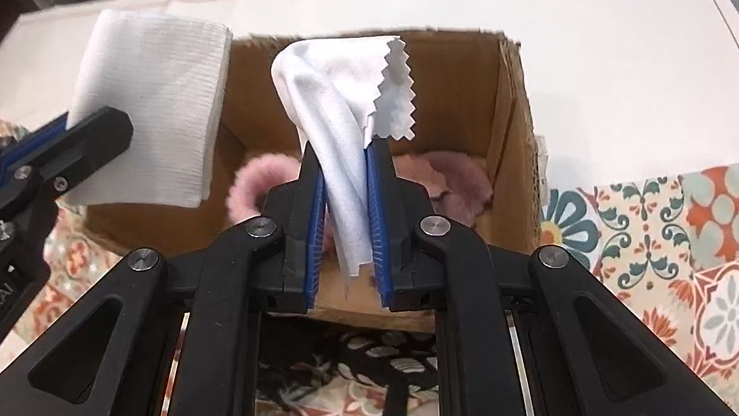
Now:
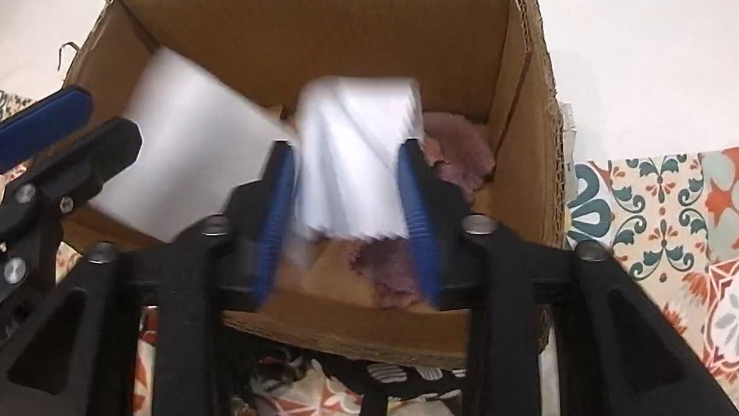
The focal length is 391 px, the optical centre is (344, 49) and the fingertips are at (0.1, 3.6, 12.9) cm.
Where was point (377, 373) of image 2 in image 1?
[399, 365]
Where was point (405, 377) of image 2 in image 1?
[423, 368]
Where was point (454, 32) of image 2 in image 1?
[455, 84]
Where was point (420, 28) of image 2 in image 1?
[427, 81]
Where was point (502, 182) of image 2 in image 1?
[499, 208]
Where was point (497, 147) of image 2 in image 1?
[494, 178]
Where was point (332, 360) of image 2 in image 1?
[359, 359]
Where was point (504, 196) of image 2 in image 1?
[501, 220]
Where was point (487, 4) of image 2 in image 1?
[481, 61]
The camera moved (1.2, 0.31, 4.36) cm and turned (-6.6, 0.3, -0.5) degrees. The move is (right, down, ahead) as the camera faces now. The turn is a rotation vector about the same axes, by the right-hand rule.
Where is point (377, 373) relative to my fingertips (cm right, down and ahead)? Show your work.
Same point in image 1: (399, 365)
Lens distortion: large, but it mostly cancels out here
With the camera's turn undone = (399, 365) rotated by (6.6, -0.3, 0.5) degrees = (390, 297)
Shift in y = 297 − 373 = -76 px
Pixels from centre = 297 − 49 = 248 px
Depth = (focal length × move down − pixels from centre × move ahead) / shift = (391 × 0.31 − 248 × 4.36) / (-76) = (121.21 − 1081.28) / (-76) = -960.07 / (-76) = 12.6 cm
Right of the camera ≈ 1.4 cm
Down from the camera ≈ 14.1 cm
Offset = (right, down, depth) − fingertips = (1.4, 14.1, 12.6) − (0.1, 3.6, 12.9) = (1.3, 10.5, -0.3) cm
Between the fingers? no
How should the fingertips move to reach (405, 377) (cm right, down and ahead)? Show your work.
Same point in image 1: (423, 368)
Lens distortion: large, but it mostly cancels out here
With the camera's turn undone = (423, 368) rotated by (6.6, -0.3, 0.5) degrees = (412, 299)
Shift in y = 299 − 377 = -78 px
Pixels from centre = 299 − 49 = 250 px
Depth = (focal length × move down − pixels from centre × move ahead) / shift = (391 × 0.31 − 250 × 4.36) / (-78) = (121.21 − 1090) / (-78) = -968.79 / (-78) = 12.4 cm
Right of the camera ≈ 2.6 cm
Down from the camera ≈ 14.3 cm
Offset = (right, down, depth) − fingertips = (2.6, 14.3, 12.4) − (0.1, 3.6, 12.9) = (2.5, 10.7, -0.5) cm
Between the fingers? no
